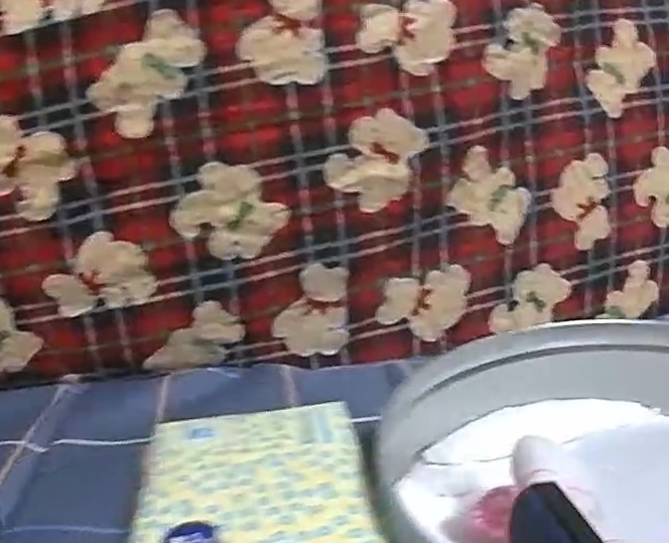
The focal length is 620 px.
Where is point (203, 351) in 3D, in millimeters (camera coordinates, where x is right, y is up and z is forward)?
(-98, -60, 452)

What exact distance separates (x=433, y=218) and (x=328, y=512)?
0.30 meters

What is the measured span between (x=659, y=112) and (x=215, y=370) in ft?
1.45

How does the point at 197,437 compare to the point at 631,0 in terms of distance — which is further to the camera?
the point at 631,0

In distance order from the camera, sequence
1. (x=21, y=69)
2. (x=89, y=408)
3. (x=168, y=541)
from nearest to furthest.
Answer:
(x=168, y=541) → (x=21, y=69) → (x=89, y=408)

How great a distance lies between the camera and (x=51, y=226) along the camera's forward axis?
0.39 meters

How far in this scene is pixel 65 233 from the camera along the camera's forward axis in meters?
0.40

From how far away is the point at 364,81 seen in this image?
1.372 ft

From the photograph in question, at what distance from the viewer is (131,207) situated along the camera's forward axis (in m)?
0.40

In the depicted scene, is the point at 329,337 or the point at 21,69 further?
the point at 329,337

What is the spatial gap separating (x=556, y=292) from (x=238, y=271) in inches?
10.70

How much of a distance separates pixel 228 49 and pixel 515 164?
0.24m

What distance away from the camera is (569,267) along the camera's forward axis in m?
0.51

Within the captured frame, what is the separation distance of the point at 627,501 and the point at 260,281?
0.29 metres

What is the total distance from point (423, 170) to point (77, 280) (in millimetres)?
262

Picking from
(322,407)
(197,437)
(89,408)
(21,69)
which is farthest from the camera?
(89,408)

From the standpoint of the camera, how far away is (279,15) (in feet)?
1.28

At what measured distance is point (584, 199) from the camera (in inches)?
19.40

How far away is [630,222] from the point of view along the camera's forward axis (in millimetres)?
505

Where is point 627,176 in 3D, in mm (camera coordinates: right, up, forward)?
(259, 85, 495)

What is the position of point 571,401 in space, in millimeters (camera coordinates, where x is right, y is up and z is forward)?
(148, -77, 354)

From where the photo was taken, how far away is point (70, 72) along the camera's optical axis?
36.4cm
